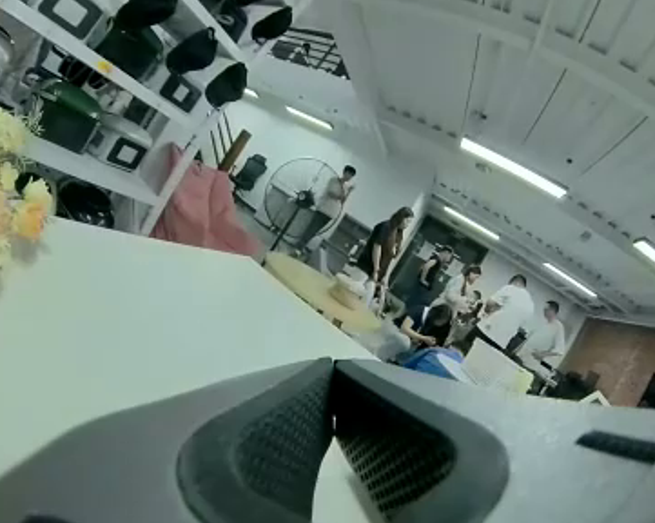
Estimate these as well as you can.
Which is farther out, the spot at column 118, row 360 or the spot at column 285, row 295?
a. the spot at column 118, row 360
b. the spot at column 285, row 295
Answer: b.
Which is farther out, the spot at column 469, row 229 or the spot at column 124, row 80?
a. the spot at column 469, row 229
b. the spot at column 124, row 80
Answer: a.
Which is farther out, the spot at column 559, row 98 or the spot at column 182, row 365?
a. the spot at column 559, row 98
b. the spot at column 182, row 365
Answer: a.
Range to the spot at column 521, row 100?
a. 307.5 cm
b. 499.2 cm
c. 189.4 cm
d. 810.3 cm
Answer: c.
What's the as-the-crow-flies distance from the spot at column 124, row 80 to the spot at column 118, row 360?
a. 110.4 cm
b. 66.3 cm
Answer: a.
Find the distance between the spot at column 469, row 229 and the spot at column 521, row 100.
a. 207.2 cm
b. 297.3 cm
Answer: b.
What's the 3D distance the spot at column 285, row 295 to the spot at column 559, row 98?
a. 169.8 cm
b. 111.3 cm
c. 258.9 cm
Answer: c.
